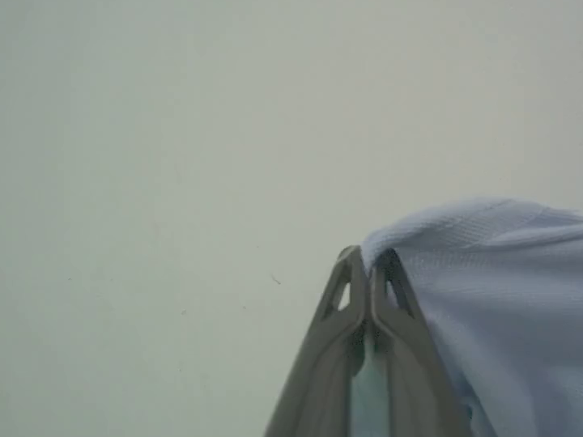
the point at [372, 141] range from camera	34.3 cm
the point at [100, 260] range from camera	39.6 cm
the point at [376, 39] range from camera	34.0 cm
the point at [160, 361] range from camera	37.8 cm
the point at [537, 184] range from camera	31.5 cm
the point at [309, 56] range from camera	35.3 cm
